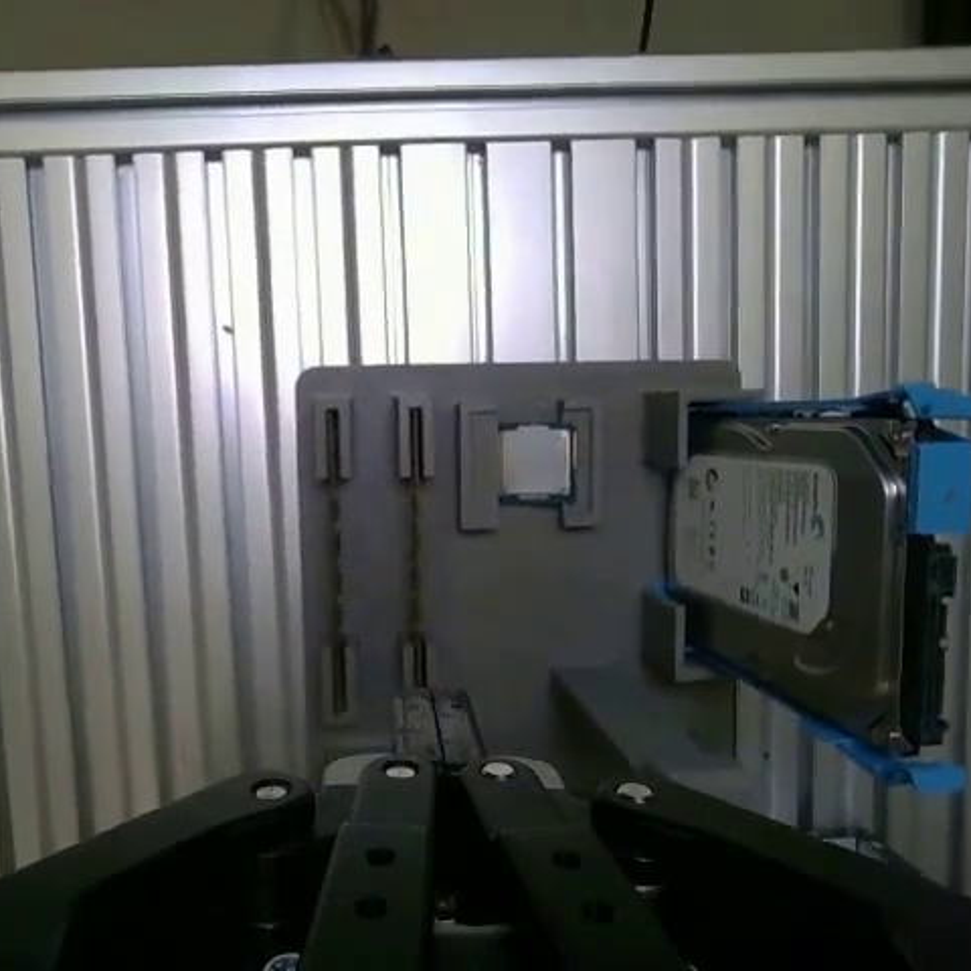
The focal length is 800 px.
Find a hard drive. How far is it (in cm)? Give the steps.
Position in the image: (808, 577)
Endpoints: (797, 709), (832, 412)
Span in the image = √((832 - 797)² + (709 - 412)²) = 299 px
Physical span ≈ 10.3 cm
Distance from the camera = focal length × physical span / span in the image = 800 × 10.3 / 299 = 27.6 cm
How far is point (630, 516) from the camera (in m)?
0.374
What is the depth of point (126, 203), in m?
0.361
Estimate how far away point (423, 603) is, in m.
0.374
